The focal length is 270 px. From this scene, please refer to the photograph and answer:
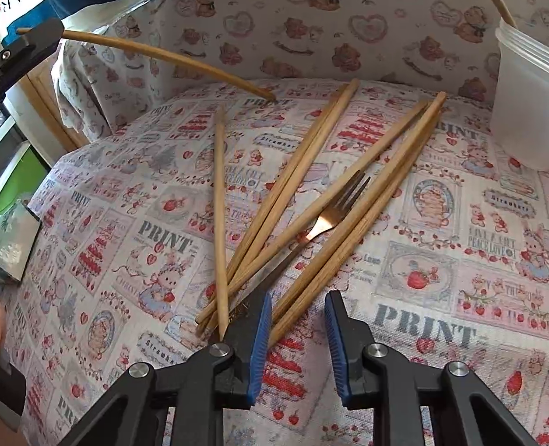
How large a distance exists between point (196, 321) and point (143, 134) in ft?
0.853

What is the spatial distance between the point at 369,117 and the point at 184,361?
215 mm

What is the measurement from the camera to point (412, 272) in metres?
0.124

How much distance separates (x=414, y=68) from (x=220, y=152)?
19.8cm

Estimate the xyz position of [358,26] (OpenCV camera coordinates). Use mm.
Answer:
(72, -182, 189)

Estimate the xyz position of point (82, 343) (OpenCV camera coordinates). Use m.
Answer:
(-0.146, 0.087, 0.149)

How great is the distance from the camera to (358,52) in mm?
214

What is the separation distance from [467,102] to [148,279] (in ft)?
1.013

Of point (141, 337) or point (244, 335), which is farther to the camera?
point (141, 337)

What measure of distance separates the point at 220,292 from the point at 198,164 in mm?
121

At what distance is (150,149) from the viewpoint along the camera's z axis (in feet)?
0.847

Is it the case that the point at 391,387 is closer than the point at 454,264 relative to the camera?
Yes

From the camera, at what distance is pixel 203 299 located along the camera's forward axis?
148 millimetres

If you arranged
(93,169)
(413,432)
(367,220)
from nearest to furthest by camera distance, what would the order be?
(413,432) → (367,220) → (93,169)

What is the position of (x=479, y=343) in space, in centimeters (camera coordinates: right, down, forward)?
(9.8, 5.8, 9.2)

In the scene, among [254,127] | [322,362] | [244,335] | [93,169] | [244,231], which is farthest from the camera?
[93,169]

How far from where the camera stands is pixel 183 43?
0.268 metres

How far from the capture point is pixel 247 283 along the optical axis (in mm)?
145

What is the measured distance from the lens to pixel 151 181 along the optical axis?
0.226 metres

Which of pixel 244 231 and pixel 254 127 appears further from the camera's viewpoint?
pixel 254 127

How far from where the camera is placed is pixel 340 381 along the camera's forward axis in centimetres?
6.9

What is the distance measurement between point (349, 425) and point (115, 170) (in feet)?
1.018

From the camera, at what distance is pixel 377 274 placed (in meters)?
0.127
